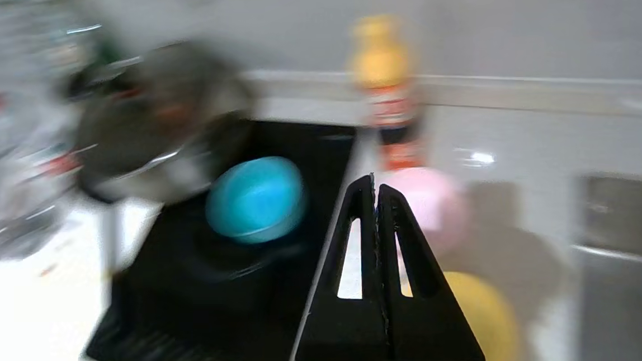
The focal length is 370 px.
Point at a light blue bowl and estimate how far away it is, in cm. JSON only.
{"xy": [255, 199], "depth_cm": 53.2}
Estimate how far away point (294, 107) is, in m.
0.623
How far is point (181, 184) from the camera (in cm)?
49.7
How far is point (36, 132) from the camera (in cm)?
64.5
